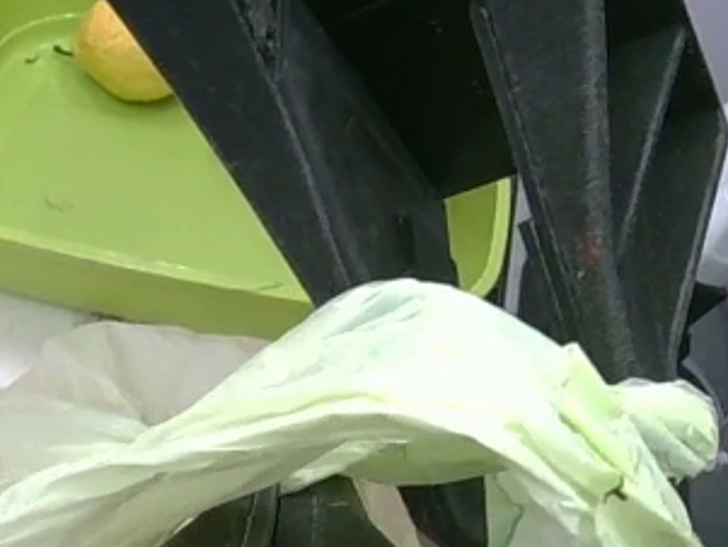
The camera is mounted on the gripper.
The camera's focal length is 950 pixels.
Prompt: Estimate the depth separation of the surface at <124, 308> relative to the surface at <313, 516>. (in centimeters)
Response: Around 42.2 cm, I think.

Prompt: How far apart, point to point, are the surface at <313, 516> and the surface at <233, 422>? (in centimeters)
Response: It comes to 1.5 cm.

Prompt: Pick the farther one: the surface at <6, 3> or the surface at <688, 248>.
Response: The surface at <6, 3>, I'd say.

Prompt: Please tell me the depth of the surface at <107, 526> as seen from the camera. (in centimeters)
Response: About 11.1 cm.

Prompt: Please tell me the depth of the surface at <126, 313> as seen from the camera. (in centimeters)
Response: I'd estimate 53.5 cm.

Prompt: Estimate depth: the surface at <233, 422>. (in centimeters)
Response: I'd estimate 10.6 cm.

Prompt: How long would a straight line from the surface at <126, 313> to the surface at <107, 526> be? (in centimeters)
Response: 43.7 cm

